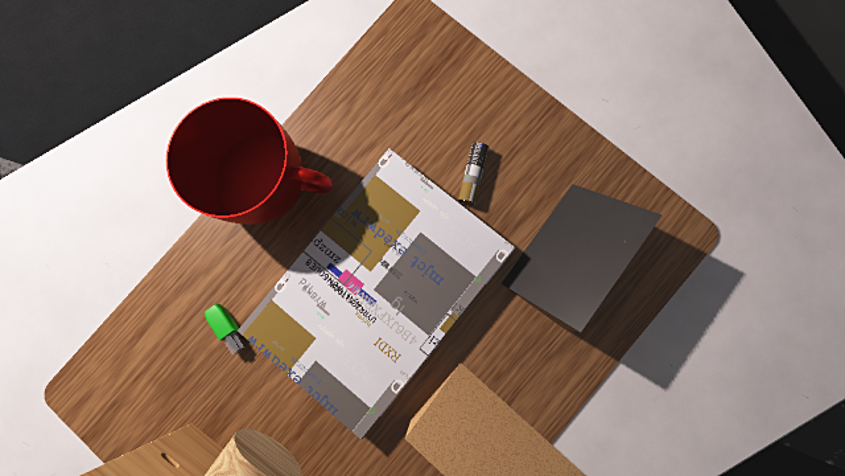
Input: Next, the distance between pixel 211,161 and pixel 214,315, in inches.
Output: about 5 in
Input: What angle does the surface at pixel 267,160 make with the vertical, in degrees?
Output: about 90°
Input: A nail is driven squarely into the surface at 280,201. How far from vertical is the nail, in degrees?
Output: about 87°
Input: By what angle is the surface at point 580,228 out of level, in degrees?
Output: about 43°
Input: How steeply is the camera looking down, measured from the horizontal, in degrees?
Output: about 82°
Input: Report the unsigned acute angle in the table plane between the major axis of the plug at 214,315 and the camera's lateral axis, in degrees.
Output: about 55°
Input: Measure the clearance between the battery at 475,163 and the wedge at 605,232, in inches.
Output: about 2 in
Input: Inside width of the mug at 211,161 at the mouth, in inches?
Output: about 3 in
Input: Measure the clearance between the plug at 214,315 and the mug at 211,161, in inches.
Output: about 3 in
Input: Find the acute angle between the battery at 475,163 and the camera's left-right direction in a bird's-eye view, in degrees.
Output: about 75°
